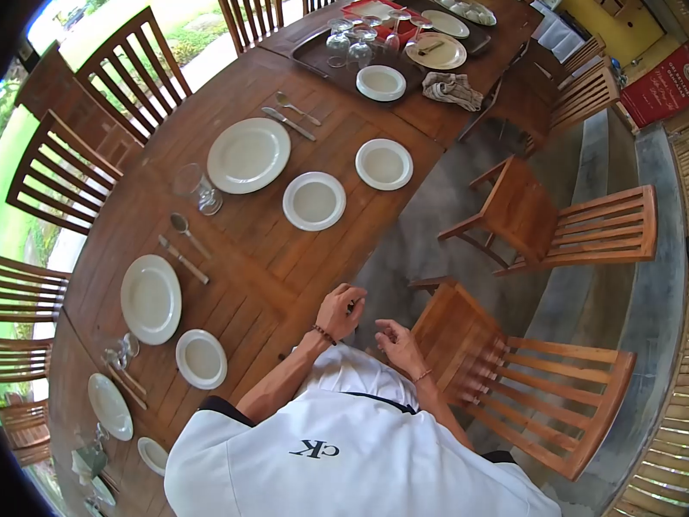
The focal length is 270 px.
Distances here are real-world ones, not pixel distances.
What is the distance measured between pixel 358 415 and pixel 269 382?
0.577ft

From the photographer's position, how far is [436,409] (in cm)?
42.1

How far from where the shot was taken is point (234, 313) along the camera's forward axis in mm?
577

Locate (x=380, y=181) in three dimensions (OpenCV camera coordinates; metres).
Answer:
(0.087, -0.190, 0.631)

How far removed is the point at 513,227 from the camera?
95.2 centimetres

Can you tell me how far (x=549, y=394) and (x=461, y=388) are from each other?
380mm

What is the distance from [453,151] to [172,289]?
63.06 inches

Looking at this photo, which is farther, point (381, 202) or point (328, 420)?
point (381, 202)

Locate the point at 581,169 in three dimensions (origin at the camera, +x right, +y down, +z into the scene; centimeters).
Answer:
(200.0, -76.8, 147.9)

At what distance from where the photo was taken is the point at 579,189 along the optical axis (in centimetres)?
137.0

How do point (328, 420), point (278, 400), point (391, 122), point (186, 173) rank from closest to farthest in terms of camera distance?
point (328, 420) → point (278, 400) → point (186, 173) → point (391, 122)

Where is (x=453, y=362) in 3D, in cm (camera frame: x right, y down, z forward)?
(39.8, 38.8, 86.8)

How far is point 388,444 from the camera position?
0.816 ft

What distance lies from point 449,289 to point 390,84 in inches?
28.30

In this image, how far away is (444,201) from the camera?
4.637 ft

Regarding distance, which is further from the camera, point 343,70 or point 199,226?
point 343,70

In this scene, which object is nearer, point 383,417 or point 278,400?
point 383,417

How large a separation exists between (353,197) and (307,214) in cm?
11.9

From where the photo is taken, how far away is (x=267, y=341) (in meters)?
0.573

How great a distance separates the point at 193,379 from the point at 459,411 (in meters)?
1.092

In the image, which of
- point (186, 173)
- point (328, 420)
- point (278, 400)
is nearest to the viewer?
point (328, 420)

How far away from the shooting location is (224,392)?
54.3 cm

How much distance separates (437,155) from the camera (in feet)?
2.214
